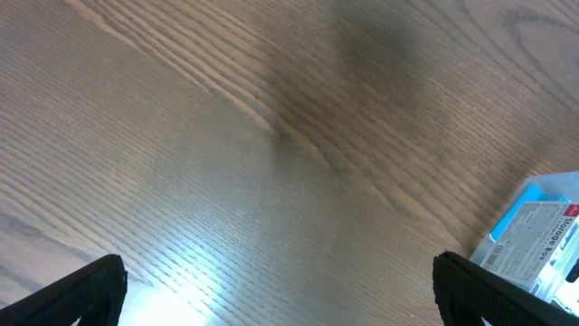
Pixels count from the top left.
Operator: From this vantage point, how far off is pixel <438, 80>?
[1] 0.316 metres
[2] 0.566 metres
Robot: [1]
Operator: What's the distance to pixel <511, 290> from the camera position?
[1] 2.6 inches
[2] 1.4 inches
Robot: [1]
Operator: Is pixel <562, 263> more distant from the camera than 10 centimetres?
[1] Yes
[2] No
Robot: [1]
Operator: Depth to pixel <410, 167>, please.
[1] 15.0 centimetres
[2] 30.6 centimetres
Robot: [2]
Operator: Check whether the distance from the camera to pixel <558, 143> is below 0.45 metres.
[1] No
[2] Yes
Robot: [2]
